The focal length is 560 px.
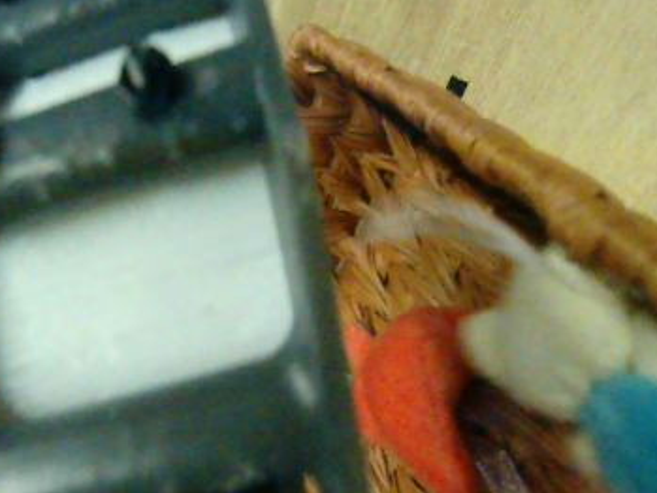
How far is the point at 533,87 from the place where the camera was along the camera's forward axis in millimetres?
250

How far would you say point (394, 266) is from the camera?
27.6 cm

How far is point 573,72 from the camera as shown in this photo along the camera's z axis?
0.233 metres

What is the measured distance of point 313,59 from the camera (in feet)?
0.852

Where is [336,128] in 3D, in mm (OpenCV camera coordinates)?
(2, -57, 287)

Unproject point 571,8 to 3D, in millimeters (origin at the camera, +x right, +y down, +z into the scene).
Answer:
(86, -87, 238)

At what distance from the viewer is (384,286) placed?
11.01 inches

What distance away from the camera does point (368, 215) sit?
29.7cm

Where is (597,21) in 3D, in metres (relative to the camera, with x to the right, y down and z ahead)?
(0.090, -0.077, 0.226)

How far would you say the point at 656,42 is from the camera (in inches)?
8.03

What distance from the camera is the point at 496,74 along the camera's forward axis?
272mm

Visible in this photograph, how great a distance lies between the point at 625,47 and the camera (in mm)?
214
